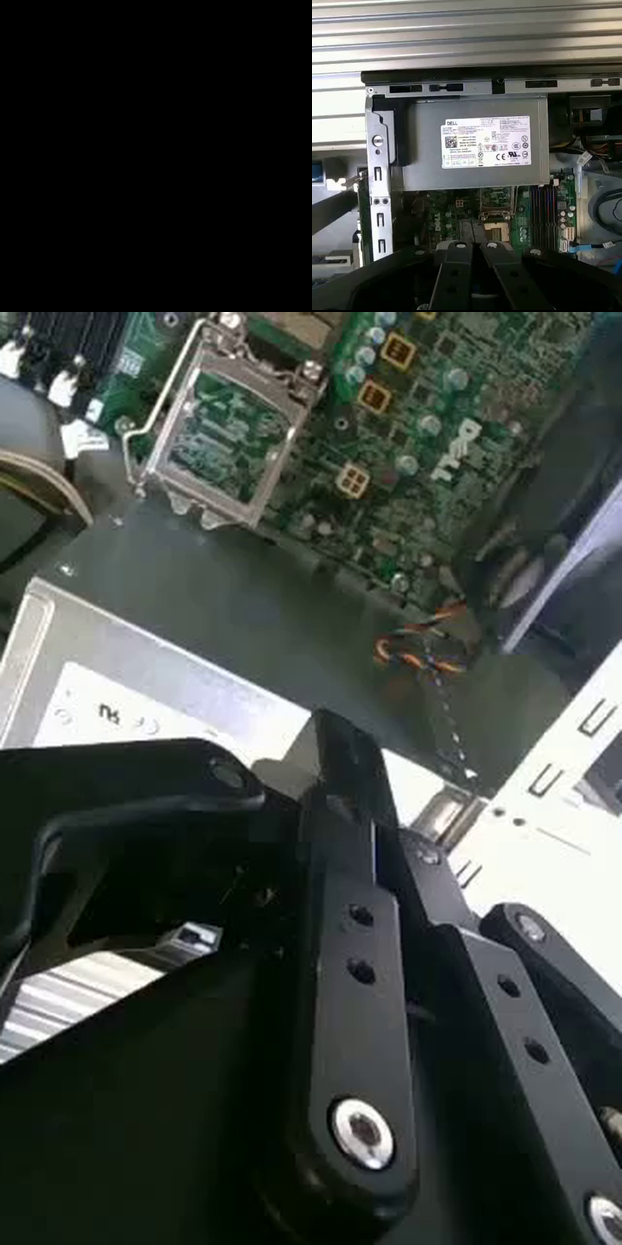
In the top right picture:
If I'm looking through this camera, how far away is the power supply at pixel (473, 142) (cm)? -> 22.3 centimeters
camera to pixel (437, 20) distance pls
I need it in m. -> 0.367 meters
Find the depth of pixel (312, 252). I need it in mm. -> 363 millimeters
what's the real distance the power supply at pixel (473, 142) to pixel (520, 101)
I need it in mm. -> 54 millimeters
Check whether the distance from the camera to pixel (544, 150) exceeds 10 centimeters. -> Yep
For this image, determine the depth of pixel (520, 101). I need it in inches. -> 8.8 inches
